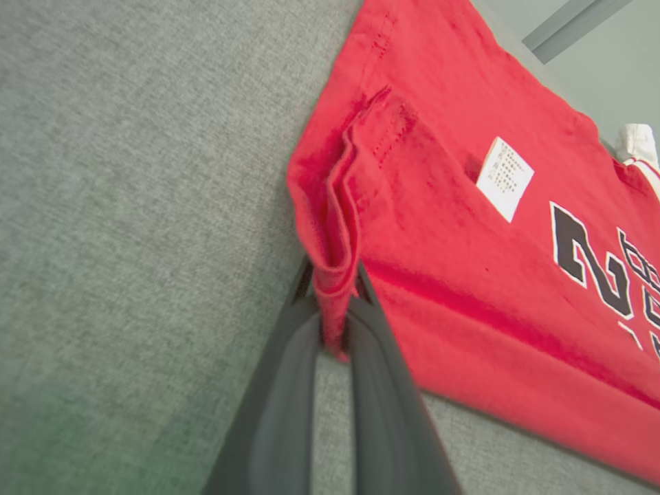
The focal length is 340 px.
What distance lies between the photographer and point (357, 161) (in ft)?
0.368

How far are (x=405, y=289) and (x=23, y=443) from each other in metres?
0.108

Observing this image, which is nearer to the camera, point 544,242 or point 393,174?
point 393,174

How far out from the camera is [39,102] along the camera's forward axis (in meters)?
0.079

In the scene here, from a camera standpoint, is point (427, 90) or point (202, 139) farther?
point (427, 90)

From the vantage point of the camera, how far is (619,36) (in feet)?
1.839

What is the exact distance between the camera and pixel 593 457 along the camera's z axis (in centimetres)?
15.0

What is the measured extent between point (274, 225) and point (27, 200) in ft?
0.201

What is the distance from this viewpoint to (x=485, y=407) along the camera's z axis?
0.124m

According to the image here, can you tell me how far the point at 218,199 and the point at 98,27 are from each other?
61mm

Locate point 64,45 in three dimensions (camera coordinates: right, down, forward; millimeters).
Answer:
(-73, -56, 84)

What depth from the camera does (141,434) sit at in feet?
0.255

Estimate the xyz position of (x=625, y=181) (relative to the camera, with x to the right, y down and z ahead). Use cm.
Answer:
(25.5, -5.7, 28.7)

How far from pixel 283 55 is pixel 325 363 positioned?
0.109 m

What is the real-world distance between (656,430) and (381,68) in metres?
0.217

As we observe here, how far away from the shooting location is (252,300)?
94 mm

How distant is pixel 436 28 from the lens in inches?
7.13

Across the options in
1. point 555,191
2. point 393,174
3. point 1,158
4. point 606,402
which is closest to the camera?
point 1,158

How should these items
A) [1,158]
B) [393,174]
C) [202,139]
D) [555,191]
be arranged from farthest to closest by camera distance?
[555,191] → [393,174] → [202,139] → [1,158]

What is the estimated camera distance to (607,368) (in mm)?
158

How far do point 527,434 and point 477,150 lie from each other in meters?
0.127

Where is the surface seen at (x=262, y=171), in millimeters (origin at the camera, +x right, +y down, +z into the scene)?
(-21, -24, 104)
